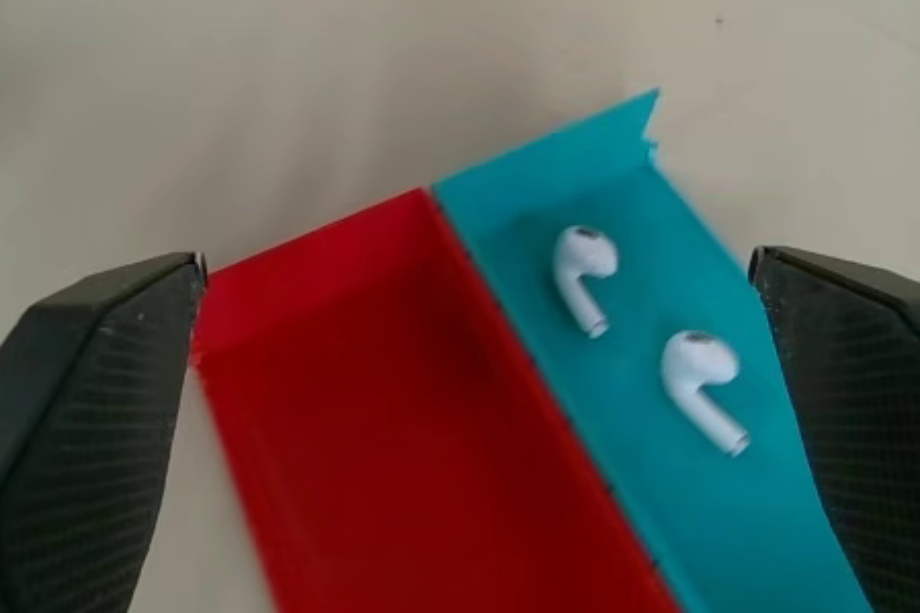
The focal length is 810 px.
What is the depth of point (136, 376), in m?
0.080
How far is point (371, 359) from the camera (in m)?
0.221
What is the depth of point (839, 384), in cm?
8.3
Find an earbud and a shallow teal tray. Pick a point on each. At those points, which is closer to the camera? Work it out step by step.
Earbud: at (701, 359), depth ≈ 19.9 cm
Shallow teal tray: at (560, 179), depth ≈ 23.9 cm
Depths: 19.9 < 23.9
Closer to the camera: earbud
